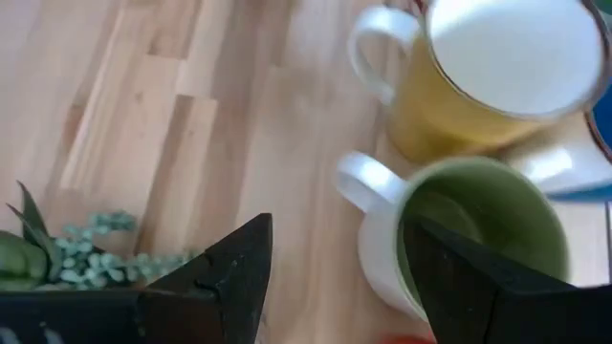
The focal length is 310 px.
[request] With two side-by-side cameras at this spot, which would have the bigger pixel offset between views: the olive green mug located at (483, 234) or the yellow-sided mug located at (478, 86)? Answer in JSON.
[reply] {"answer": "the yellow-sided mug"}
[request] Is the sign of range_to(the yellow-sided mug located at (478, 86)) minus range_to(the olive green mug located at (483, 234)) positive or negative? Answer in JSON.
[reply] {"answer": "negative"}
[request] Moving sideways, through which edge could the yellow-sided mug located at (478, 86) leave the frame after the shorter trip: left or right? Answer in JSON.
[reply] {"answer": "right"}
